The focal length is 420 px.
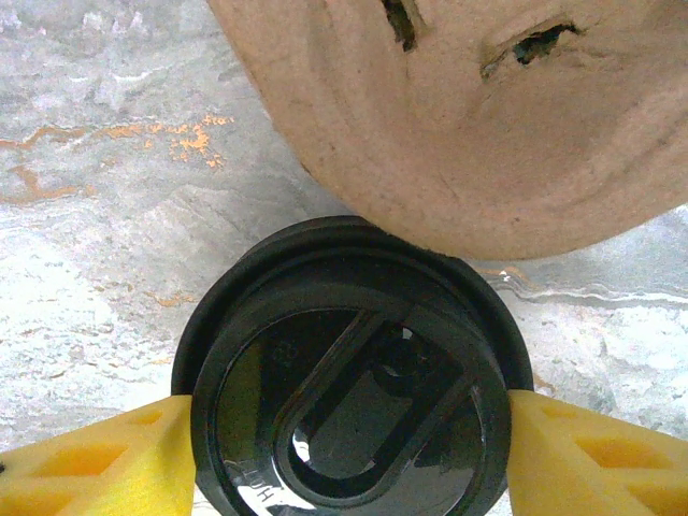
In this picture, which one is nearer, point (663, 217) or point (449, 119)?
point (449, 119)

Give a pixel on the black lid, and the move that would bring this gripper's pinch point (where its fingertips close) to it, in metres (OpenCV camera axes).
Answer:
[344,366], offset (-0.001, -0.013, -0.007)

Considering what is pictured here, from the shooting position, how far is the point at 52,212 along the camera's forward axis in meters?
0.123

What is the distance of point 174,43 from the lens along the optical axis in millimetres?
111

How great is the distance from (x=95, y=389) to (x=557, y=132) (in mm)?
151

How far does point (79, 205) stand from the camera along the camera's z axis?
0.401 ft

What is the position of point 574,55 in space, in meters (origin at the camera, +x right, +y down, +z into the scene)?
(0.044, -0.039, 0.081)

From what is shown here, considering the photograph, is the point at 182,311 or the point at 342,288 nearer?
the point at 342,288

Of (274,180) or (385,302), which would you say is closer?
(385,302)

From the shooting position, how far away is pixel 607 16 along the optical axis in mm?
91

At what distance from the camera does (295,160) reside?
120mm

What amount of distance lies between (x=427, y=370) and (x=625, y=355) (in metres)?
0.090

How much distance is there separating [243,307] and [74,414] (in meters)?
0.097

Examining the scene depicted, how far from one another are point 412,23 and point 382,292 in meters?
0.059

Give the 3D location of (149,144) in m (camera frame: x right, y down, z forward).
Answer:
(-0.055, -0.032, 0.118)

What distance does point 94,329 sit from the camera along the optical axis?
0.132 metres

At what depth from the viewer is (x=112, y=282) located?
129 millimetres

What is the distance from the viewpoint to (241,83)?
114mm
